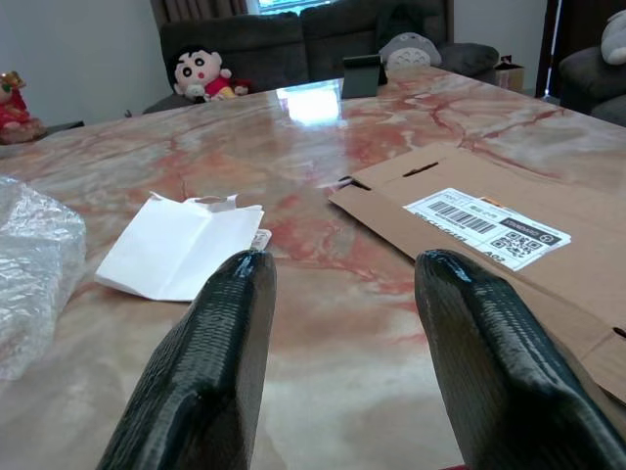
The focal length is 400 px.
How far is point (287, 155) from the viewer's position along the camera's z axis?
0.47m

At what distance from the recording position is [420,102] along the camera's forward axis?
2.001 ft

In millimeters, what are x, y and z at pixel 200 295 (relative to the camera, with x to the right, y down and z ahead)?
(-21, 11, 73)

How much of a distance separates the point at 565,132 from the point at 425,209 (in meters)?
0.23

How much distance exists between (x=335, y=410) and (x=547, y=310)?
0.369ft

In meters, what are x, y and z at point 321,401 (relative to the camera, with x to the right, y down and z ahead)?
(0.002, 0.074, 0.178)

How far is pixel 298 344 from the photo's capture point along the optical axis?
21.0 cm

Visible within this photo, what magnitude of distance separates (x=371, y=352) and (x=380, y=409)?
32 mm

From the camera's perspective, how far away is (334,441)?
0.526ft

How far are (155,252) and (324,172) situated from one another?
0.611 ft

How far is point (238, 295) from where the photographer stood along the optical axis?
71 mm

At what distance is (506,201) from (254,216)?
0.18 m

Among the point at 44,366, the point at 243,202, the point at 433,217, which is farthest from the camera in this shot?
the point at 243,202

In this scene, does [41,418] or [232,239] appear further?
[232,239]

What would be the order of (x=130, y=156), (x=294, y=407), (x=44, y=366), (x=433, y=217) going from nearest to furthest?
(x=294, y=407), (x=44, y=366), (x=433, y=217), (x=130, y=156)

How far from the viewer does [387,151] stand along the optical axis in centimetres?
44.0

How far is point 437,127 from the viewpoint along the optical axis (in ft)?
1.60

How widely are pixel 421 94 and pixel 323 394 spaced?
1.930ft

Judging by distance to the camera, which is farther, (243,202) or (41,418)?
(243,202)

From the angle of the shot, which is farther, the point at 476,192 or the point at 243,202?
the point at 243,202

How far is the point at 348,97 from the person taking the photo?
719 mm

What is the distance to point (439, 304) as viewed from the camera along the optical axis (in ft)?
0.28

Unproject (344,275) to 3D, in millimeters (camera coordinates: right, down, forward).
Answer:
(18, 26, 253)
